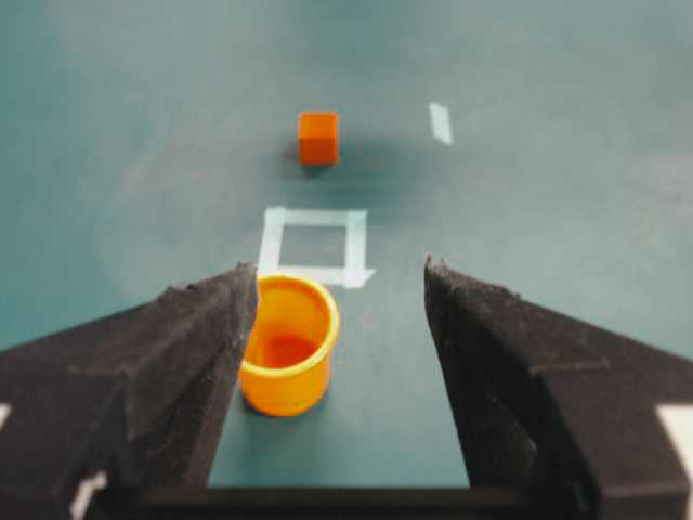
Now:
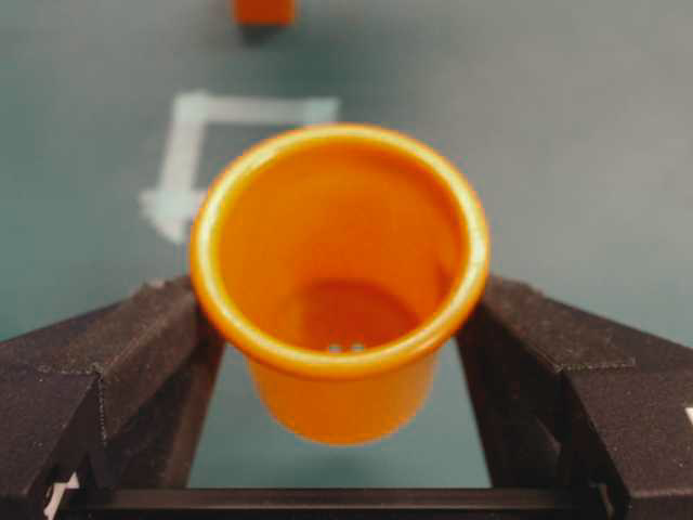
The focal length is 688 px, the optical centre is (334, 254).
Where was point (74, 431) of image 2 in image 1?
on the gripper
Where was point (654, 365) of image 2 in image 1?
on the gripper
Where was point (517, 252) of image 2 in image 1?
hidden
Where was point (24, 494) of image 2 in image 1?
on the gripper
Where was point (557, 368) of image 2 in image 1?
on the gripper
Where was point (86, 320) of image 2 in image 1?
on the gripper
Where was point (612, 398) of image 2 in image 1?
on the gripper
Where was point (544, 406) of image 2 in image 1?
on the gripper
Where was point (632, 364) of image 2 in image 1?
on the gripper
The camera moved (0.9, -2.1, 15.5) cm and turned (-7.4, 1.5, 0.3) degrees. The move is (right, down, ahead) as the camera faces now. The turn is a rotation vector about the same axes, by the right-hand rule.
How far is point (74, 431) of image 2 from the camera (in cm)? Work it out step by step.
Match in image 1: it moves with the camera, so can't triangulate
Depth ≈ 9.0 cm
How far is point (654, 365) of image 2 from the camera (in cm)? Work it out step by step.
Match in image 1: it moves with the camera, so can't triangulate
Depth ≈ 9.4 cm
